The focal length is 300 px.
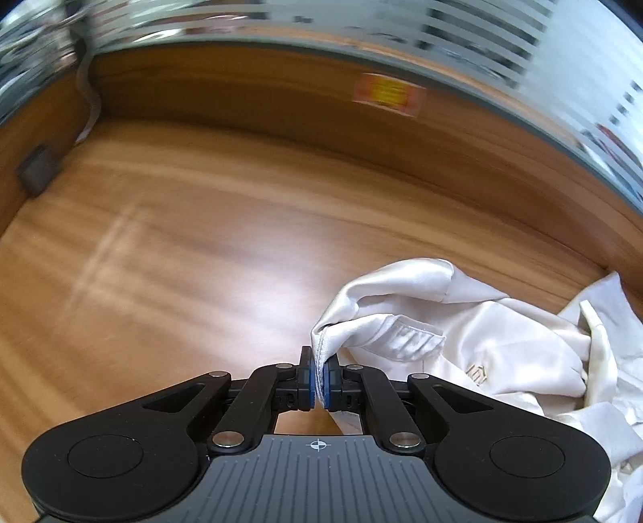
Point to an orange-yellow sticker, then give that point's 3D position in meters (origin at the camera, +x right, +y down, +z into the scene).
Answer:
(388, 94), at (0.067, -0.186, 0.260)

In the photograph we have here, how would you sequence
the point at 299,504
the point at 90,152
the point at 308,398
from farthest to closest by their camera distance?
the point at 90,152
the point at 308,398
the point at 299,504

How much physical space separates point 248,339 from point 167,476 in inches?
7.61

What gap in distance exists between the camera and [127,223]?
0.276 meters

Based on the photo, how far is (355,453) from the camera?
57 mm

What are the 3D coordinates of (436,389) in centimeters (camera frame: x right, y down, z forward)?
(3.6, 3.5, 8.7)

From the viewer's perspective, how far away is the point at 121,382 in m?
0.206

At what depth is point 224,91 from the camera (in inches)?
11.94

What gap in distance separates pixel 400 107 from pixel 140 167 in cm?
31.5

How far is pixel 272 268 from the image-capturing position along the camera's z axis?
27.0 cm

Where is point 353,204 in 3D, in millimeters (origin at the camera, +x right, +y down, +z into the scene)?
(35, -81, 318)

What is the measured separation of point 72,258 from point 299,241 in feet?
0.821

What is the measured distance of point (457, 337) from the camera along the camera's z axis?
0.209 m

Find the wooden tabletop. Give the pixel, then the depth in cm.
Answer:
[200,241], 27.5 cm

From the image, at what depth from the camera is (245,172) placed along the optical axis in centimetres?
32.4

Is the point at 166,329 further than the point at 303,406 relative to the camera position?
Yes

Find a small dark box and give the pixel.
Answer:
(38,174)

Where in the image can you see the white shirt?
(502, 342)

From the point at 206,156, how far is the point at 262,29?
0.169 m

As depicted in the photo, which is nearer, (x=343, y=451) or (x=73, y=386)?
(x=343, y=451)

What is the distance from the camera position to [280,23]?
0.232m
